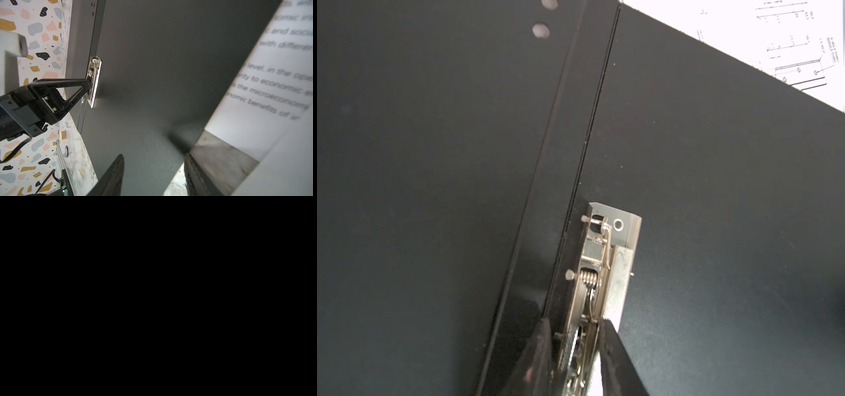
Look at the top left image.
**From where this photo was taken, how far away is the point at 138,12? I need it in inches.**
Estimated at 5.1 inches.

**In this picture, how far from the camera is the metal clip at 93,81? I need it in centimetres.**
Looks like 21.9 centimetres.

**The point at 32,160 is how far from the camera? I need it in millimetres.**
The camera is 534 millimetres from the point at 32,160.

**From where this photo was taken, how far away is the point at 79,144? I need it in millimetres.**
I'd estimate 309 millimetres.

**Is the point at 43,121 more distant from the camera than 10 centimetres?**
Yes.

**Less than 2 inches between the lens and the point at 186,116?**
No.

